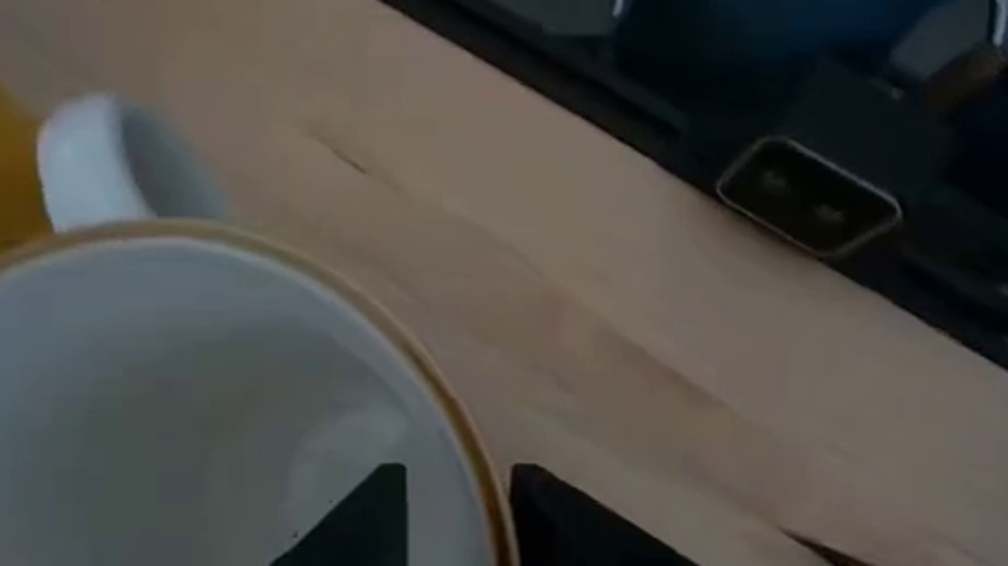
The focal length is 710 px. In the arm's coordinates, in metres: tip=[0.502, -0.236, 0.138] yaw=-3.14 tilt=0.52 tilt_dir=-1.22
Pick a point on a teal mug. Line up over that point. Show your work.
Teal mug: at (143, 481)
Where the gripper would land: (473, 502)
Gap right in the image ≈ -0.062 m
Gap up in the image ≈ 0.003 m
Image right, in the arm's axes = (cos(yaw), sin(yaw)) = (cos(-3.14), sin(-3.14)) = (-1.000, -0.002)
Image up, in the arm's axes = (-sin(yaw), cos(yaw)) = (0.002, -1.000)
Move = gap right * image right + gap up * image up = -0.062 * (-1.000, -0.002) + 0.003 * (0.002, -1.000) = (0.062, -0.003) m
Goal = tip + move = (0.502, -0.236) + (0.062, -0.003) = (0.564, -0.239) m
Length of the move = sqrt(0.062^2 + (-0.003)^2) = 0.062 m
Lined up to begin with (within 0.02 m)? 0.062 >= 0.02, so no
